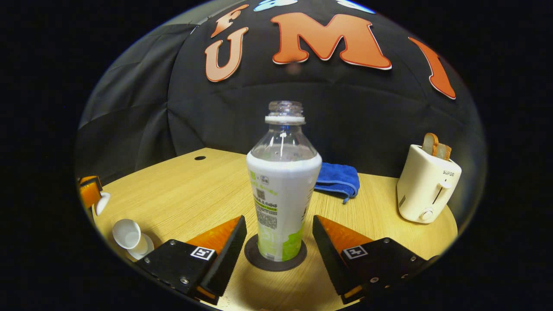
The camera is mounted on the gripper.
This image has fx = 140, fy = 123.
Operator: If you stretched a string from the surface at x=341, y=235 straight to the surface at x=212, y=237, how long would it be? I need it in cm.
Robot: 11.0
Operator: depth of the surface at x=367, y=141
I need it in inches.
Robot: 12.5
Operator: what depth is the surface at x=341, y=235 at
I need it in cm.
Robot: 9.3
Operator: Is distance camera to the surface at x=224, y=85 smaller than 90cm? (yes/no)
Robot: yes
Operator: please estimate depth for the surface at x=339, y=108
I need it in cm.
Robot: 31.1
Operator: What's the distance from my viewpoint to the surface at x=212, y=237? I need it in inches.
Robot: 3.6
